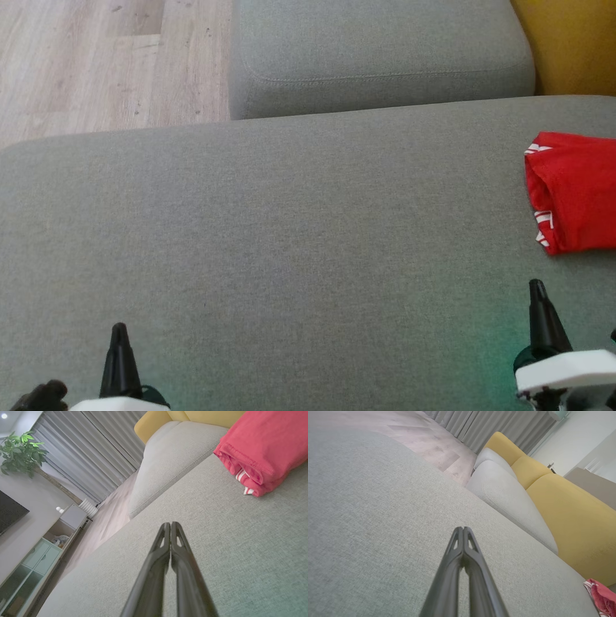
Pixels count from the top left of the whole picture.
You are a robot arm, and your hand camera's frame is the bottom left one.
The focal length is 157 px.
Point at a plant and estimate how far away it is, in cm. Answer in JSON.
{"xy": [21, 452], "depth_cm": 251.3}
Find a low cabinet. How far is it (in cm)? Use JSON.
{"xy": [35, 556], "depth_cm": 186.2}
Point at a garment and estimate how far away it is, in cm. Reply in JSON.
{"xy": [283, 435], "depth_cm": 17.5}
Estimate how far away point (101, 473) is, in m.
3.674
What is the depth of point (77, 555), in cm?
213.9
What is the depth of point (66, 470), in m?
3.572
